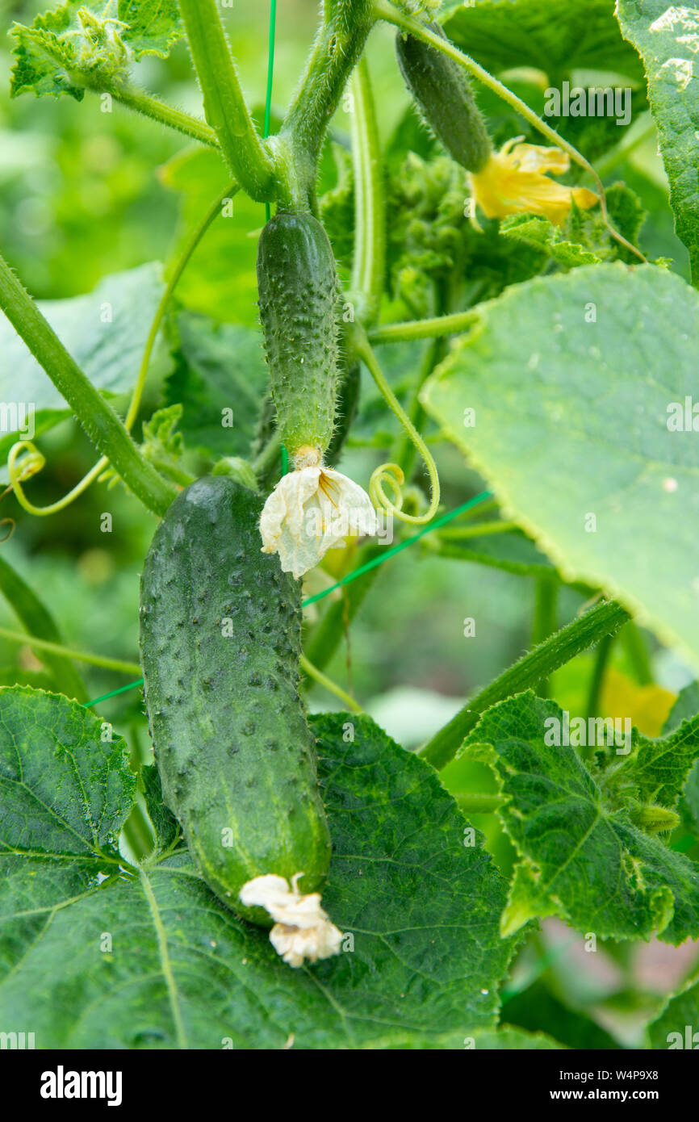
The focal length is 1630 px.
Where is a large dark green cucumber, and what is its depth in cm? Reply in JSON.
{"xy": [232, 695], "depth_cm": 37.4}
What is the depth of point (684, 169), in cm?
40.5
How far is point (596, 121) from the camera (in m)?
0.49
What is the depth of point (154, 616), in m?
0.39
